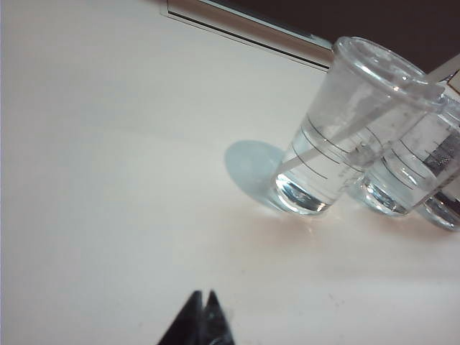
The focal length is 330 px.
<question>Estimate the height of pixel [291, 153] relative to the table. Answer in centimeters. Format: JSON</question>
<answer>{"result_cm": 4.5}</answer>
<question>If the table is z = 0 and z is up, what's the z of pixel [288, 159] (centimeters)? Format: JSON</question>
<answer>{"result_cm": 3.8}</answer>
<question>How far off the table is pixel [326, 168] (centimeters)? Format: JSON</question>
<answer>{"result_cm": 6.1}</answer>
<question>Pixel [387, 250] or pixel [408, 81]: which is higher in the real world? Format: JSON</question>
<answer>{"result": "pixel [408, 81]"}</answer>
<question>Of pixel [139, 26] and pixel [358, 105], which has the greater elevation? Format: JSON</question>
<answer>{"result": "pixel [358, 105]"}</answer>
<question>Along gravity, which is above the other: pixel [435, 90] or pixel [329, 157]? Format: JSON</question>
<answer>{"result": "pixel [435, 90]"}</answer>
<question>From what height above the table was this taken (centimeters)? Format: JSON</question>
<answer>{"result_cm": 20.2}</answer>
